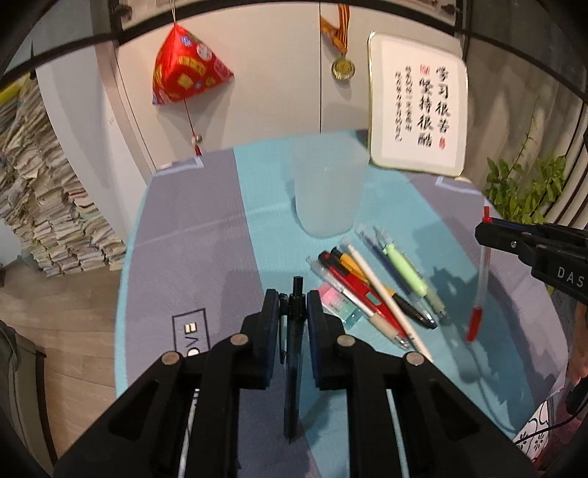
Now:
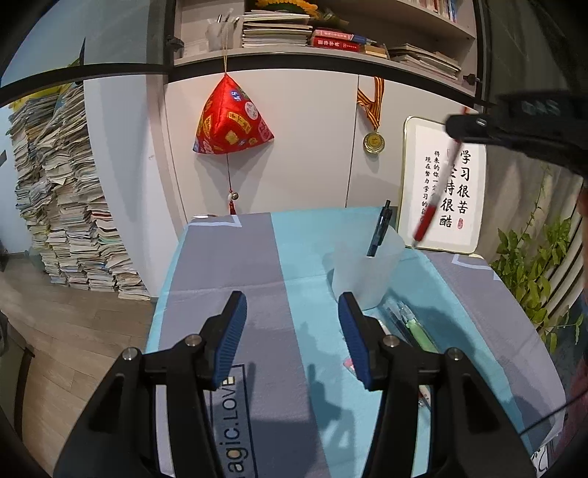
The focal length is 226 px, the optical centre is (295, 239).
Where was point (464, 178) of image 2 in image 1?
[442, 96]
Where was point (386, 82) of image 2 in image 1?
[351, 7]
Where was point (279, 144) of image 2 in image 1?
[240, 81]
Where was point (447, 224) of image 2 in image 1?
[427, 144]
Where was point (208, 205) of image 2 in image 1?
[176, 154]
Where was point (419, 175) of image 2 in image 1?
[390, 91]
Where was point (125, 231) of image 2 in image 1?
[101, 202]
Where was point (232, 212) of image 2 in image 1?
[198, 155]
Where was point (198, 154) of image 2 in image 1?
[159, 107]
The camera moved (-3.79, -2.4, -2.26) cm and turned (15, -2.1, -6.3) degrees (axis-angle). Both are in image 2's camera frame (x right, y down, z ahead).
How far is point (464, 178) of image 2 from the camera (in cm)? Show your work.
In image 1: (442, 96)
Lens distortion: too large to triangulate
Estimated depth: about 32.8 cm
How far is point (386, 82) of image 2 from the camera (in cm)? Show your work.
In image 1: (351, 7)
Lens distortion: too large to triangulate
Estimated depth: about 48.3 cm
